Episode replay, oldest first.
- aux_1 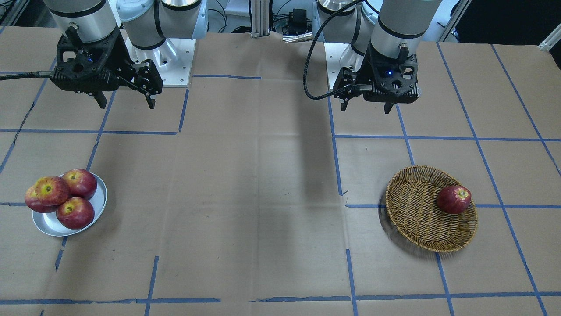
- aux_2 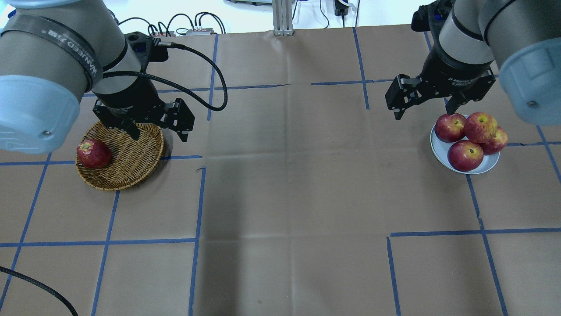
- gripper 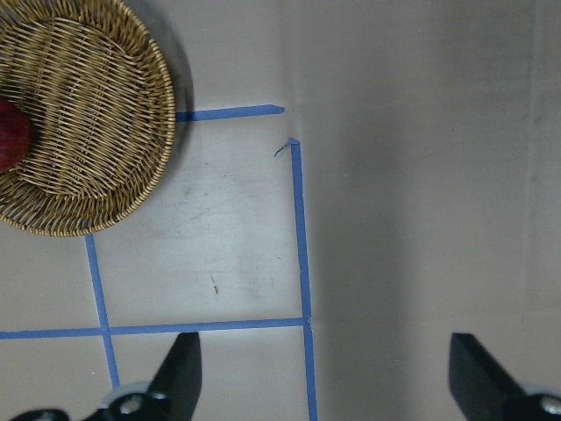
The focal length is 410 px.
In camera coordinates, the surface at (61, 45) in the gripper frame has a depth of 399 millimetres.
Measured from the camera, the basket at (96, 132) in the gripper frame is 415 millimetres away.
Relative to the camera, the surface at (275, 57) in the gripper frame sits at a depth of 401 millimetres.
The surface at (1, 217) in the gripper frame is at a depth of 408 millimetres.
